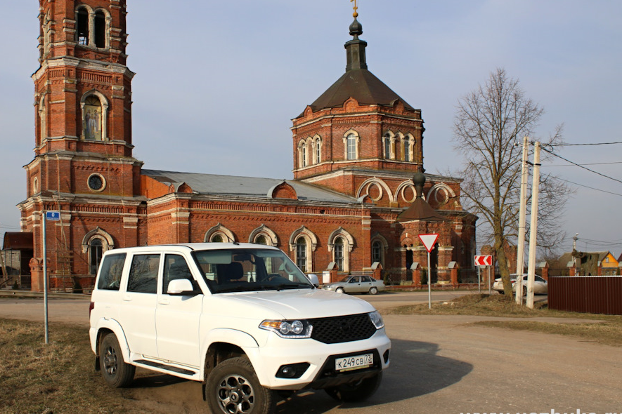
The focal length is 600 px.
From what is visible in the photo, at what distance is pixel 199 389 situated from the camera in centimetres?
778

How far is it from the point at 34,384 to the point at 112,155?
27.5 meters

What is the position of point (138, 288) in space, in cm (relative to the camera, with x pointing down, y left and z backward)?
(104, 218, -754)

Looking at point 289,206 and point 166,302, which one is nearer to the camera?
point 166,302

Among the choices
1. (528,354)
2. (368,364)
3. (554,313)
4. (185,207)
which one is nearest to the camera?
(368,364)

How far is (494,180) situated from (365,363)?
60.3 feet

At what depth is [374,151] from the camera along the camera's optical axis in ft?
143

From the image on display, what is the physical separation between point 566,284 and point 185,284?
53.3 feet

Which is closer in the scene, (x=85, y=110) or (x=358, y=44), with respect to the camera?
(x=85, y=110)

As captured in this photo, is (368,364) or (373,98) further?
(373,98)

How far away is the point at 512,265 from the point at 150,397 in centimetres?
5153

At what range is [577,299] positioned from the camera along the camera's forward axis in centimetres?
1912

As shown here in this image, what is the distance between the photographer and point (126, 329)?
7605mm

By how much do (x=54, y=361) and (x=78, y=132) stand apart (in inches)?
1020

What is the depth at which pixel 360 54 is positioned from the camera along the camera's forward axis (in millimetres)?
48096

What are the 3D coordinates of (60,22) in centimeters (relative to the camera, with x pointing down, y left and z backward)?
(-1023, 1391, -3299)

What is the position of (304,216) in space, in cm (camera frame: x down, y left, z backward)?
(59, 40, -3731)

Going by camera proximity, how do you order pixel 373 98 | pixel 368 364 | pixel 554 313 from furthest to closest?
pixel 373 98
pixel 554 313
pixel 368 364

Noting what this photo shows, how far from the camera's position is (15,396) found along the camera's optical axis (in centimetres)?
730

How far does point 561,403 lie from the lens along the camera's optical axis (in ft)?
21.9

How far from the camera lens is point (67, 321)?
16.4 meters

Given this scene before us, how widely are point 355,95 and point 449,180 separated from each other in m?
9.68

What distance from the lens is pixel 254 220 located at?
116ft
